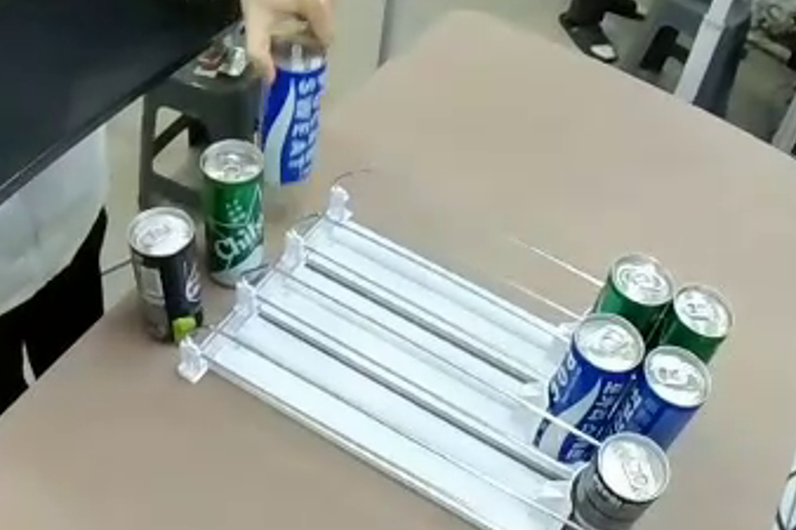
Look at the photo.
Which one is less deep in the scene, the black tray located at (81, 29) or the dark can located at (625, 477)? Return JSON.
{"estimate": "dark can"}

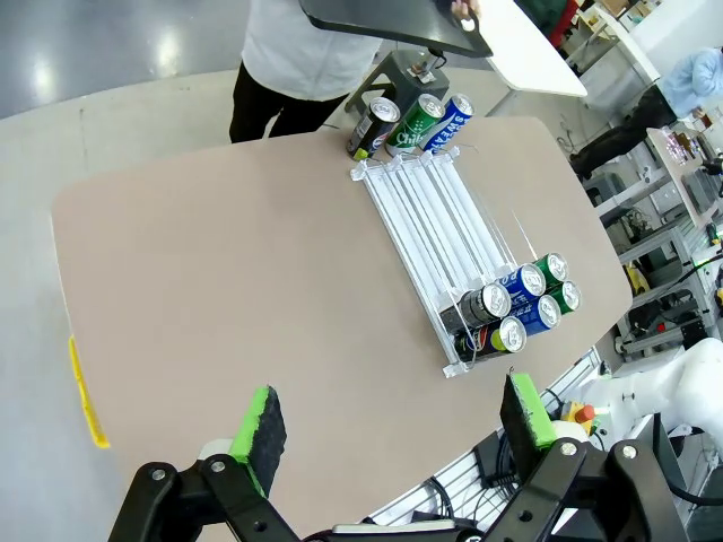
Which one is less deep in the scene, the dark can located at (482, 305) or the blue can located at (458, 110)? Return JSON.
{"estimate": "dark can"}

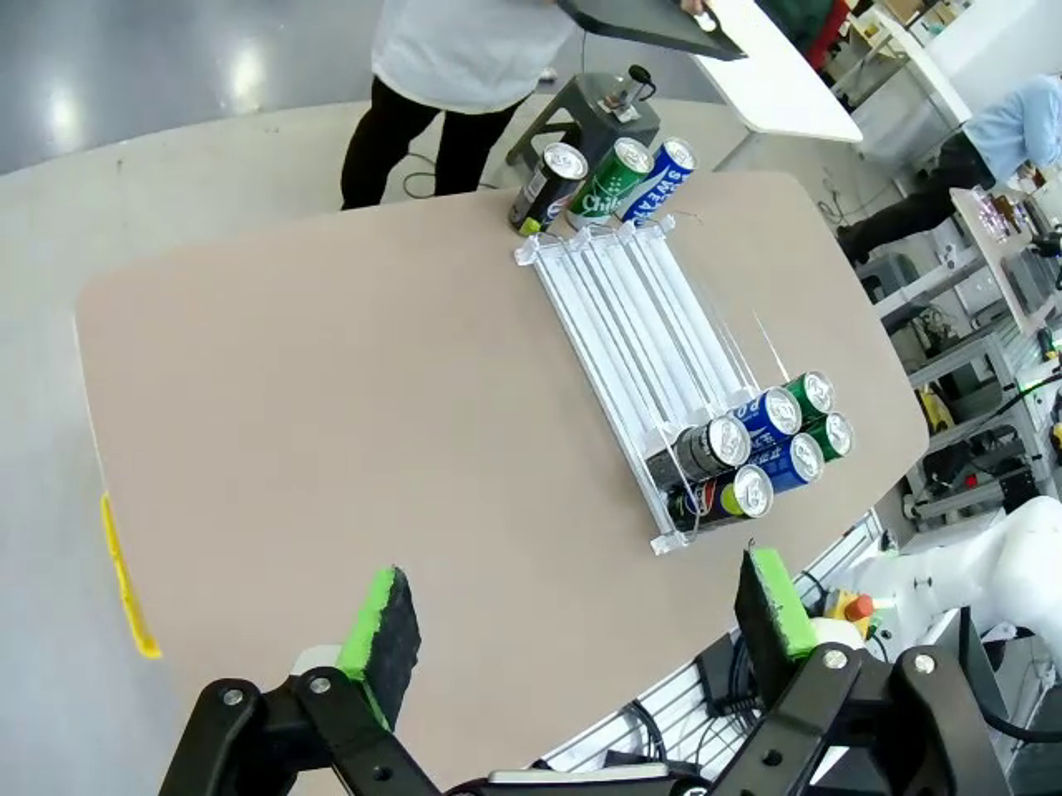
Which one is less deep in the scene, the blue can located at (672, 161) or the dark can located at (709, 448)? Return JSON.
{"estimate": "dark can"}

